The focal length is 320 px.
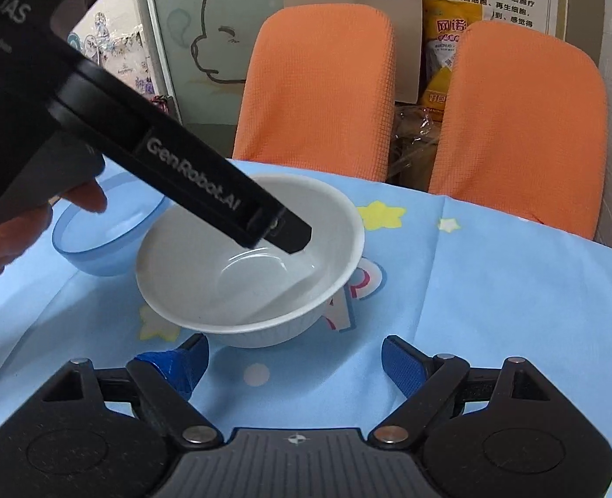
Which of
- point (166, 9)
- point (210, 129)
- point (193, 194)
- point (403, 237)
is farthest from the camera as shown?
point (210, 129)

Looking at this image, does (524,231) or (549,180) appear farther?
(549,180)

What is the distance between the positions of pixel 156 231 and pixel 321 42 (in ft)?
1.960

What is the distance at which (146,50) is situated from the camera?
1331 mm

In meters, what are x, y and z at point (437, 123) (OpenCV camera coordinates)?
(0.364, -0.349, 0.807)

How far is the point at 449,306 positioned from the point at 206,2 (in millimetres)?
1496

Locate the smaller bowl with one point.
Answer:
(109, 234)

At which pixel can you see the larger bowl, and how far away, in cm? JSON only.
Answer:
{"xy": [251, 278], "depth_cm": 20.4}

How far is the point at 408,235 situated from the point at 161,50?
167.0cm

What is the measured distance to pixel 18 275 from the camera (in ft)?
0.746

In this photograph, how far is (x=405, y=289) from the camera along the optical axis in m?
0.188

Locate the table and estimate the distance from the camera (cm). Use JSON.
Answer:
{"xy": [495, 291], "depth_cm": 17.9}

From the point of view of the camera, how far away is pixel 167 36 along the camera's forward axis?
1.246 meters

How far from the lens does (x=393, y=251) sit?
0.211 meters

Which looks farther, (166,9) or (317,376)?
(166,9)

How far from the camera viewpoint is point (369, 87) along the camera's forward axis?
567 mm

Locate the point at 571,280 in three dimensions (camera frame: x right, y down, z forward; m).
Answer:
(0.189, 0.020, 0.175)

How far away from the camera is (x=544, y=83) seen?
1.464ft

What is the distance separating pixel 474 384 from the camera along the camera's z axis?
81 millimetres

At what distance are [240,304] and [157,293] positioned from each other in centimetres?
5.5
